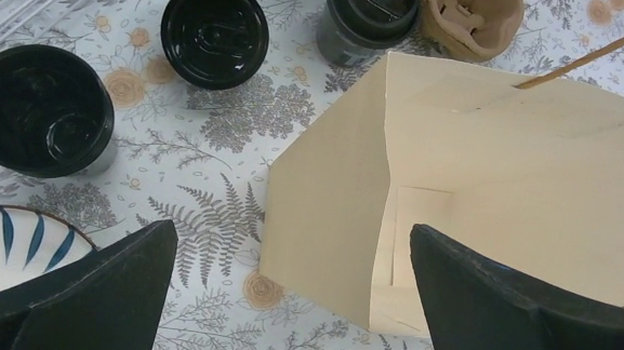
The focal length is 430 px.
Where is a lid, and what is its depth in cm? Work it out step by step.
Location: (213, 22)
Edges: (161, 34), (268, 34)
Apparent span = 268 - 161 = 107 px
Physical span ≈ 8.9 cm
Distance = focal length * physical span / apparent span = 430 * 8.9 / 107 = 35.8 cm
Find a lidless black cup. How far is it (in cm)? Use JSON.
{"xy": [38, 110], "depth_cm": 33.8}
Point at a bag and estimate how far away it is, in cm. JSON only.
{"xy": [533, 177], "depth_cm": 34.2}
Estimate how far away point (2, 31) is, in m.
0.394
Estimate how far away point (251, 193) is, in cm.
42.6
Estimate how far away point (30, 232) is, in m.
0.368
